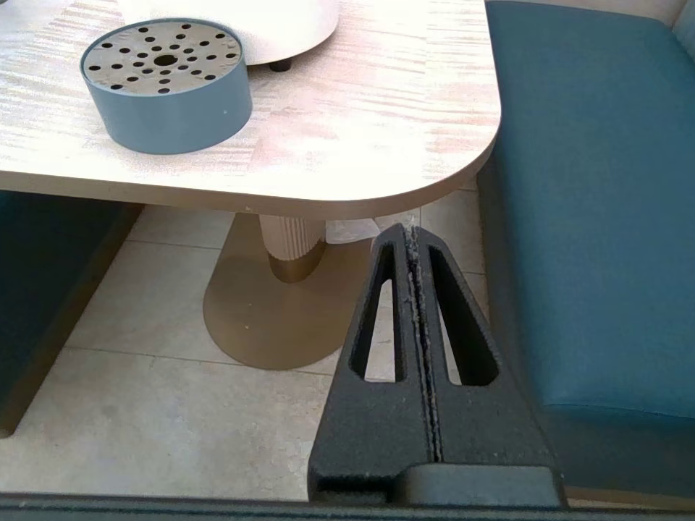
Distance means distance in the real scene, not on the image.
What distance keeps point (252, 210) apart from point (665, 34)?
1327 mm

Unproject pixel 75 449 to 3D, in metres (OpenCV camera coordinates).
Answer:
(-0.533, 0.371, 0.916)

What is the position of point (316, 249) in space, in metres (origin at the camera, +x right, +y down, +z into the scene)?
(-0.079, -0.028, 1.165)

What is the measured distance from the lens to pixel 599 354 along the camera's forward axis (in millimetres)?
580

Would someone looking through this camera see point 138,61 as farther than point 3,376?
No

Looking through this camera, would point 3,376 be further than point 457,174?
Yes

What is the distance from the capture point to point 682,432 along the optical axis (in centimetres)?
55.7

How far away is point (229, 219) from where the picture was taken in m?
1.319

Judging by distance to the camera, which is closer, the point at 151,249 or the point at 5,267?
the point at 5,267

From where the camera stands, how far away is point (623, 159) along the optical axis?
0.832 meters

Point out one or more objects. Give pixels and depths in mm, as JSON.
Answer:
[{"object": "drip tray", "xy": [166, 84], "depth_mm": 340}]

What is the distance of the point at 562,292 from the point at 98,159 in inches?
22.96

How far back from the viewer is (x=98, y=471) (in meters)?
0.893

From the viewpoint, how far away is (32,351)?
0.936 metres

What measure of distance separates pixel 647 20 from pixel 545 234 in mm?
924

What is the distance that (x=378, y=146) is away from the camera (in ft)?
1.213

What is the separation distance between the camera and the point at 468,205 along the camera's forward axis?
137.9 cm

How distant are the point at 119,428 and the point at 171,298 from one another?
31.8 cm
